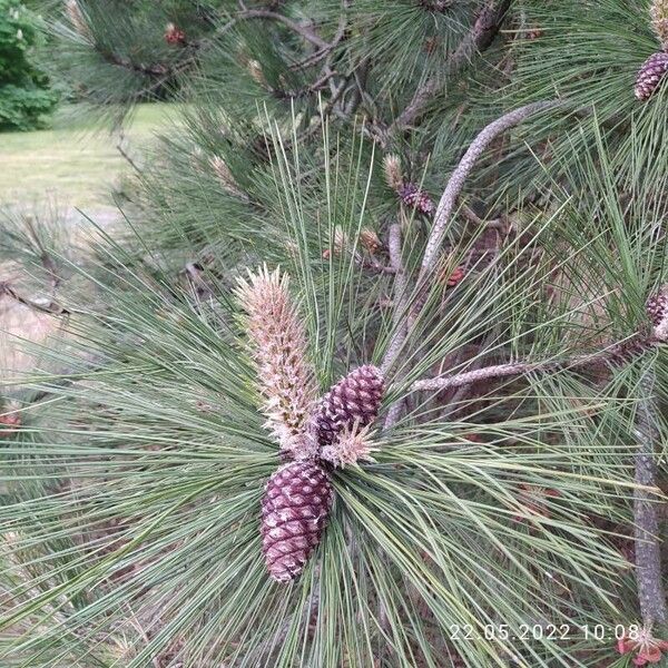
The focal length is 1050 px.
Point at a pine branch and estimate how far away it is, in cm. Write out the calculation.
Location: (450, 207)
Endpoints: (383, 367), (532, 102)
Apparent size = √((532 - 383)² + (367 - 102)²) = 304 px
True size ≈ 21.3 cm
Depth = focal length × true size / apparent size = 1050 × 21.3 / 304 = 73.6 cm
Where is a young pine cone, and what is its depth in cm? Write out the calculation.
Location: (294, 517)
Endpoints: (280, 581), (307, 461)
Apparent size = √((307 - 280)² + (581 - 461)²) = 123 px
True size ≈ 5.8 cm
Depth = focal length × true size / apparent size = 1050 × 5.8 / 123 = 49.5 cm
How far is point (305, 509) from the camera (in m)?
0.492
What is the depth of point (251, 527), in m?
0.518
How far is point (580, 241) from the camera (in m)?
0.629
